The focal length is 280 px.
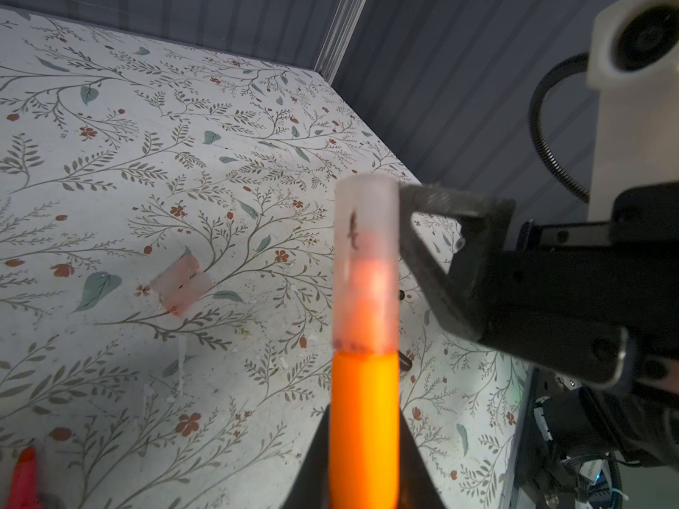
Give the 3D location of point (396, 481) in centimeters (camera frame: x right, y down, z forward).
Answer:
(1.2, 4.5, 6.0)

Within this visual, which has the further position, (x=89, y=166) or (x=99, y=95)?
(x=99, y=95)

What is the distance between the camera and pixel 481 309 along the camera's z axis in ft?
0.416

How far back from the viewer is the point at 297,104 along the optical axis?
544 millimetres

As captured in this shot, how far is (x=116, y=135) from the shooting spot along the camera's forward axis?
30.9 cm

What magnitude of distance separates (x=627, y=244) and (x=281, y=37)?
0.714m

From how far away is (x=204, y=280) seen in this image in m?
0.260

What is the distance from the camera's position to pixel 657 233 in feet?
0.267

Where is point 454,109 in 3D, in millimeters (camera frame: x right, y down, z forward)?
(243, -284, 581)

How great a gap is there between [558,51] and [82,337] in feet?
2.302

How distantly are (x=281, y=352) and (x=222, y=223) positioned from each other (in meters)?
0.140

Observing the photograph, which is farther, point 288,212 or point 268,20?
point 268,20

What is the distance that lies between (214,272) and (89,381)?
0.354 feet

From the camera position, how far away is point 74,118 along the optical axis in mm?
298

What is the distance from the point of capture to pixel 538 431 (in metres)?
0.327

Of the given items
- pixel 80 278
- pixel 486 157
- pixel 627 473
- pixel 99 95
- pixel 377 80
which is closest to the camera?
pixel 80 278

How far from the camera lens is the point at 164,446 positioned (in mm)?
187
